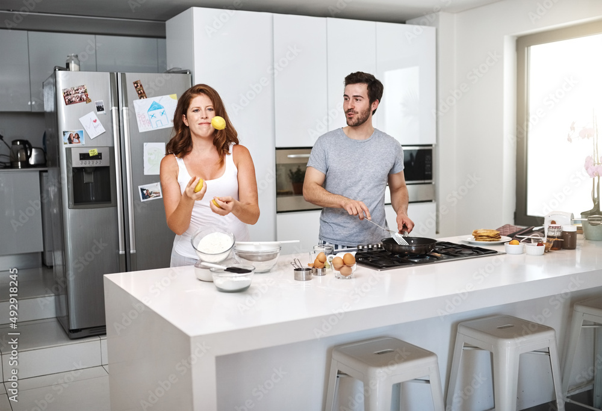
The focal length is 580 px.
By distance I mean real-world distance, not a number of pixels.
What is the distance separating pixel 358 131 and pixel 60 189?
2.03 meters

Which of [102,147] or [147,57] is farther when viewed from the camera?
[147,57]

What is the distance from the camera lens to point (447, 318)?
236 cm

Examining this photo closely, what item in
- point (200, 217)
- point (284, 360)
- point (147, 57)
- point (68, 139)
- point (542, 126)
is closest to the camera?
point (284, 360)

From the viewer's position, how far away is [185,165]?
2.40 m

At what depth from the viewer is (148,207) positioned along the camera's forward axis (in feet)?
12.8

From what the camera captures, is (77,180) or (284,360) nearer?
(284,360)

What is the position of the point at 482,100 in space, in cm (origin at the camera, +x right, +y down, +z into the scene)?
(145, -84, 462)

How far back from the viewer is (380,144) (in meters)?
2.89

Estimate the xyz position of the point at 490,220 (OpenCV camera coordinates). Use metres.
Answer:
(1.52, 0.12, 4.62)

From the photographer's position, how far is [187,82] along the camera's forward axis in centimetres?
397

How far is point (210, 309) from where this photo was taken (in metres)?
1.66

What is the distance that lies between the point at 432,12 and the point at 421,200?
155cm

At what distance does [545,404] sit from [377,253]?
117 centimetres

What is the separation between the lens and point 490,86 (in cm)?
454

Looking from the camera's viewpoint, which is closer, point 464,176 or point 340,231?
point 340,231

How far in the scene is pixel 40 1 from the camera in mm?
4086

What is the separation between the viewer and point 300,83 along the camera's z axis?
4.33m

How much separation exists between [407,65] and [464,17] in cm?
62

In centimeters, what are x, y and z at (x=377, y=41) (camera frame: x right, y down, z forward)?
(61, -131, 460)

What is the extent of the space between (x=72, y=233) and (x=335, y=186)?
188 centimetres

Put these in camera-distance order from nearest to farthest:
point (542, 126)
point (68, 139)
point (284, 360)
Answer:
point (284, 360), point (68, 139), point (542, 126)

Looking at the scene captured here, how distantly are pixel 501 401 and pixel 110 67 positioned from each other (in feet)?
14.4
